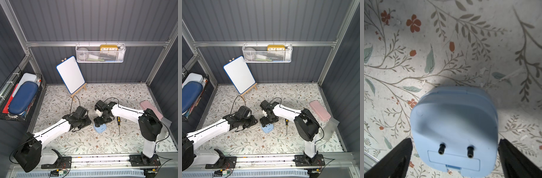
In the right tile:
What is the distance that the fingertips are from the face-down alarm at <455, 120>?
The straight-line distance between the gripper tips and the face-down alarm at <455, 120> is 2.2 cm.
